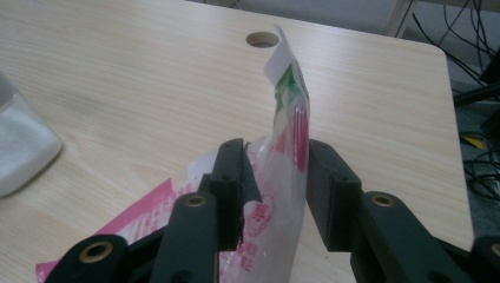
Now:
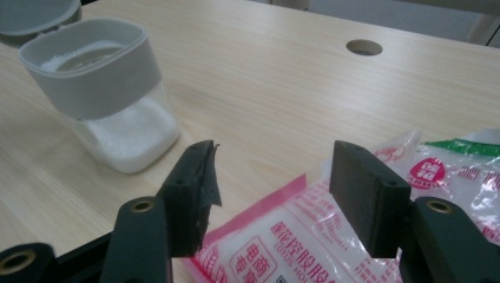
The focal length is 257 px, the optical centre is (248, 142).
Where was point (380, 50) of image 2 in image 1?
[277, 41]
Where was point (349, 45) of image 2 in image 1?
[250, 38]
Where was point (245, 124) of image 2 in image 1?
[136, 128]
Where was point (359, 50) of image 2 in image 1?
[260, 42]
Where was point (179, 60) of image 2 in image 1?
[73, 66]
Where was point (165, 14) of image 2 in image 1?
[61, 14]
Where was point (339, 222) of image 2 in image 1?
hidden
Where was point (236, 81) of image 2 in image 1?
[131, 84]
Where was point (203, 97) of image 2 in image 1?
[94, 104]
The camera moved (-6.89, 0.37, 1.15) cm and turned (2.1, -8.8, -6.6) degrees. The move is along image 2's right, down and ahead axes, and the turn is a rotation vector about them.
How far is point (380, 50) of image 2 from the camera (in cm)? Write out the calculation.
Same point in image 1: (277, 41)
Lens distortion: small
With the camera's turn undone = (277, 41) rotated by (-2.1, 8.8, 6.6) degrees = (329, 55)
Shift in x = 329 - 380 = -51 px
Pixels from centre = 329 - 248 = 81 px
Depth = (focal length · move right - pixels from centre · move ahead) / shift = (257 · (-6.89) - 81 · 1.15) / (-51) = (-1770.73 - 93.15) / (-51) = -1863.88 / (-51) = 36.5 cm
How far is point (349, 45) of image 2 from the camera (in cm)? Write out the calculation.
Same point in image 1: (250, 38)
Lens distortion: small
With the camera's turn undone = (250, 38) rotated by (-2.1, 8.8, 6.6) degrees = (301, 50)
Shift in x = 301 - 349 = -48 px
Pixels from centre = 301 - 248 = 53 px
Depth = (focal length · move right - pixels from centre · move ahead) / shift = (257 · (-6.89) - 53 · 1.15) / (-48) = (-1770.73 - 60.95) / (-48) = -1831.68 / (-48) = 38.2 cm
